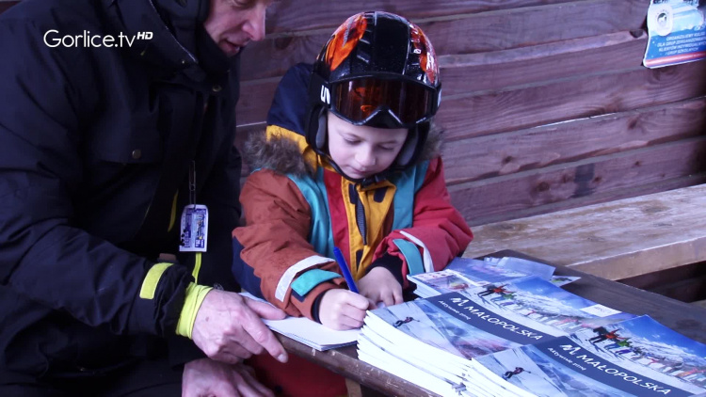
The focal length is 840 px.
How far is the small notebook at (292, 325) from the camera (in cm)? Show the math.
Opposite edges: (240, 294), (359, 333)
True span ≈ 25.9 cm
Span in the image = √((359 − 240)² + (333 − 294)²) = 125 px
Distance from the camera = focal length × true span / span in the image = 840 × 25.9 / 125 = 174.0 cm
